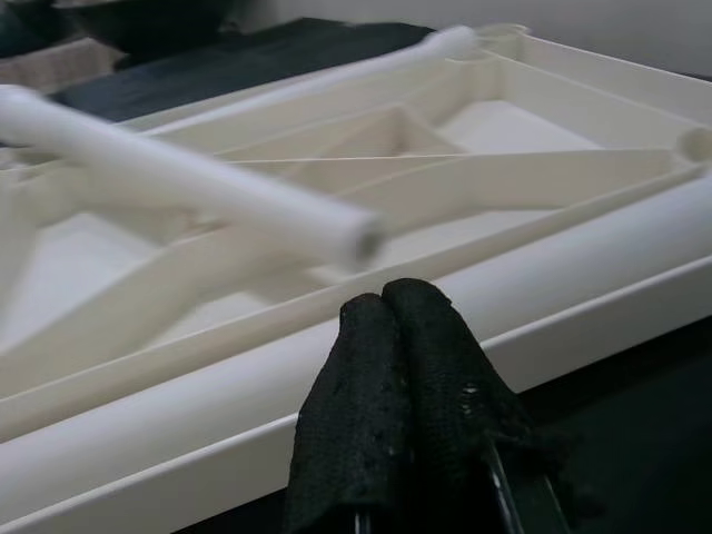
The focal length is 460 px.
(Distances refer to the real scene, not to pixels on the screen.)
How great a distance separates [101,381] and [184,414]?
0.126ft

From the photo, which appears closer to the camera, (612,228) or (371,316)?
(371,316)

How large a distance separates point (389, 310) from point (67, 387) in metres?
0.12

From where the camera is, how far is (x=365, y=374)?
0.07 m

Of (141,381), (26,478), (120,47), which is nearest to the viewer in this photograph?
(26,478)

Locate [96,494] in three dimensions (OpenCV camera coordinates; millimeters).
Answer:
(-70, 59, 120)

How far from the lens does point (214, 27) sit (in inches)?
34.41

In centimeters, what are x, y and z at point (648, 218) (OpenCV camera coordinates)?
(9.8, -1.8, 15.2)

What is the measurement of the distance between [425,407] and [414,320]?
1.8 cm

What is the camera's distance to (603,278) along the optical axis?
14.6 centimetres

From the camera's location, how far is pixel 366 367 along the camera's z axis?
0.218 ft

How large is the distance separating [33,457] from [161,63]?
87.1 centimetres

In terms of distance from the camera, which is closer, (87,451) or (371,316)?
(371,316)

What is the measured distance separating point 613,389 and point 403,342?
4.78 inches

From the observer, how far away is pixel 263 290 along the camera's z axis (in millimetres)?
196

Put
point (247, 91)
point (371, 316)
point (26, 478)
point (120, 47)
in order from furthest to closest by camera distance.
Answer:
point (120, 47) > point (247, 91) > point (26, 478) > point (371, 316)

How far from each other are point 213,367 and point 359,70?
0.804ft

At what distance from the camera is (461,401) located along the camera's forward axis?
6.1cm

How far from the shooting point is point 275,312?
0.15 metres

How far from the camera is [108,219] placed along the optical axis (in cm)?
27.8

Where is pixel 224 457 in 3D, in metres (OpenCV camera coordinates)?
(-0.038, 0.053, 0.128)

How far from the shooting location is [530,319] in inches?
5.44

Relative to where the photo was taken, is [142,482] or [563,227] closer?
[142,482]
